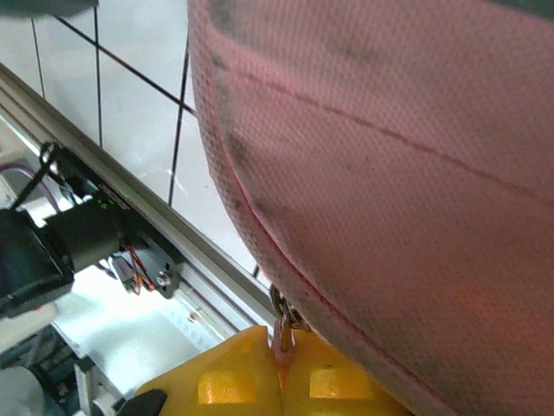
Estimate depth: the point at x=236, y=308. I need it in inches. 12.8 inches.
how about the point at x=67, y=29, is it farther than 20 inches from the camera No.
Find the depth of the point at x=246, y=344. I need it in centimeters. 8.1 centimeters.
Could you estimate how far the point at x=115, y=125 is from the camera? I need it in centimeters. 32.5 centimeters.
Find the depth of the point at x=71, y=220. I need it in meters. 0.345 meters.
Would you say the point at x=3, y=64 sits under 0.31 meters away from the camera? No.
